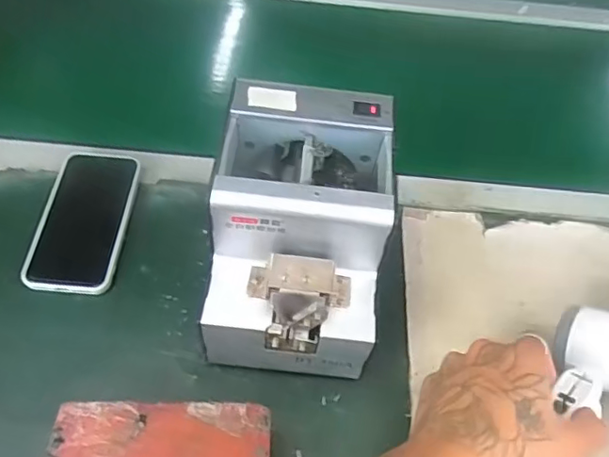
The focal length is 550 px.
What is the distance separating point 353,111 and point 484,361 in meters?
0.200

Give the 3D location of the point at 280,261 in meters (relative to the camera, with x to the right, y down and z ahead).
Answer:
(-0.017, 0.023, 0.382)

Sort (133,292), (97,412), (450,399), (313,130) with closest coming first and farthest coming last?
(450,399) → (97,412) → (313,130) → (133,292)

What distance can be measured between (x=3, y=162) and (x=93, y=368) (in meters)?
0.235

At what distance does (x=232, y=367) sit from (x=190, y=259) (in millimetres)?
113

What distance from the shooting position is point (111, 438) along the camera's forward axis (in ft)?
1.219

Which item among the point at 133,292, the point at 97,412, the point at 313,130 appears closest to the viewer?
the point at 97,412

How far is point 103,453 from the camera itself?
0.366 meters

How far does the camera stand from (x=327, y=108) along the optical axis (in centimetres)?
41.9

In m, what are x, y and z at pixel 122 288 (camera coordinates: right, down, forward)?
(-0.157, 0.052, 0.478)

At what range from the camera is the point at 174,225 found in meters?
0.517

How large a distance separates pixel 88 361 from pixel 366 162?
273mm

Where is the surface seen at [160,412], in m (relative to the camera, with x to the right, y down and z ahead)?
(-0.099, 0.127, 0.383)

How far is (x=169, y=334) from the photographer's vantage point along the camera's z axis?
18.11 inches

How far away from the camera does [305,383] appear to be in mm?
439

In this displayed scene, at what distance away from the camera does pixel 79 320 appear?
0.458 meters

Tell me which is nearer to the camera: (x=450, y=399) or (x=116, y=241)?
(x=450, y=399)

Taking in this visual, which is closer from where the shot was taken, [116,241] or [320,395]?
[320,395]

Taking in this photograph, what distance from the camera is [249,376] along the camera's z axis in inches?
17.19

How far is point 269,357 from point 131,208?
0.662 ft

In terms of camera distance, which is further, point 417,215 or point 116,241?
point 417,215

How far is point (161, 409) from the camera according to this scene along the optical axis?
0.383 metres

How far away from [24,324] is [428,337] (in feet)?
1.098
